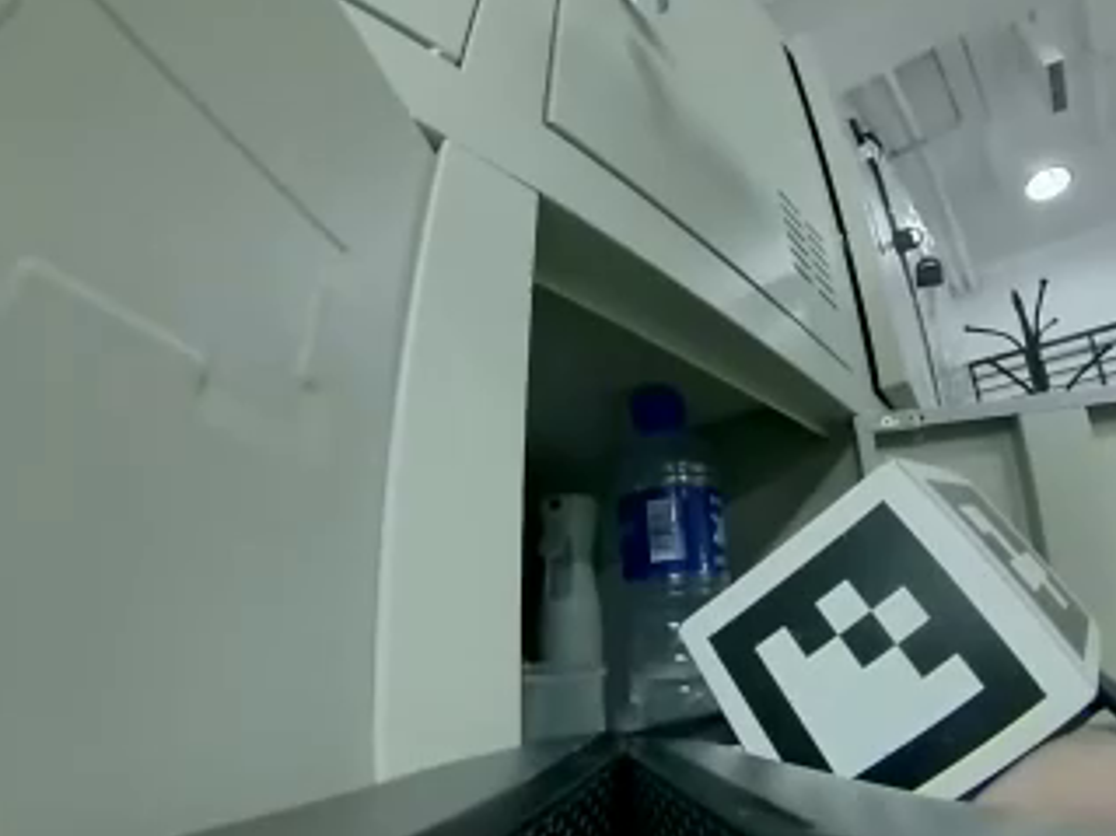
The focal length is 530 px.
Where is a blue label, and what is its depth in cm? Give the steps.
Pixel: (669, 529)
Opposite edges: (620, 533), (722, 533)
Size in the image = 722 - 620 = 102 px
Actual size: about 5.5 cm
Depth = focal length * actual size / size in the image = 530 * 5.5 / 102 = 28.6 cm
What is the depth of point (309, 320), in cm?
7.1
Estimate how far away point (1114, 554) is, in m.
0.24
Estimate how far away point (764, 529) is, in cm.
35.9
